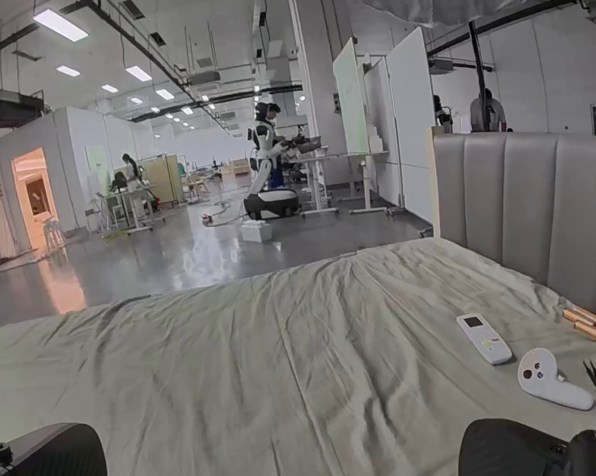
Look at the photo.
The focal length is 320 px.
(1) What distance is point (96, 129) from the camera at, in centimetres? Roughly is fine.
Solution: 628 centimetres.
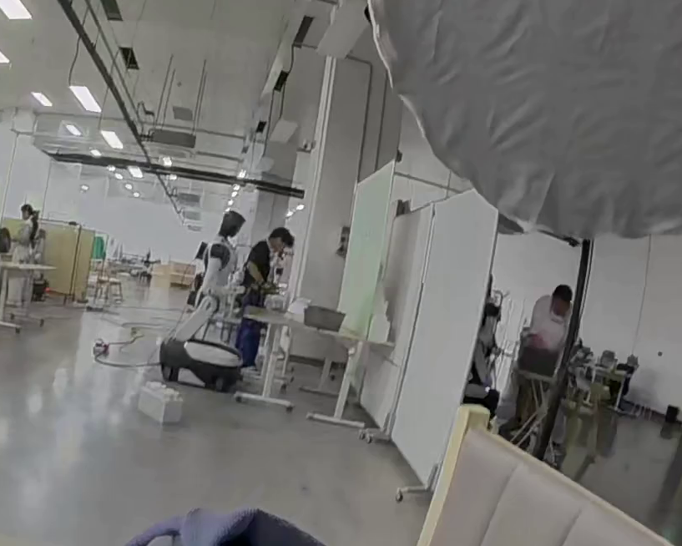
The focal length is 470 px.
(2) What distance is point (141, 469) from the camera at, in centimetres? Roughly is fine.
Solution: 205 centimetres.
